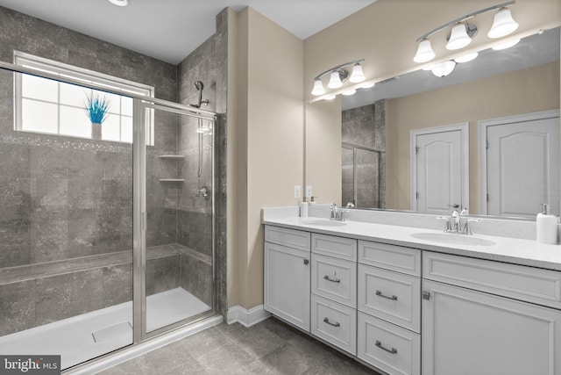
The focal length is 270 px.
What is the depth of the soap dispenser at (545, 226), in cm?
136.3
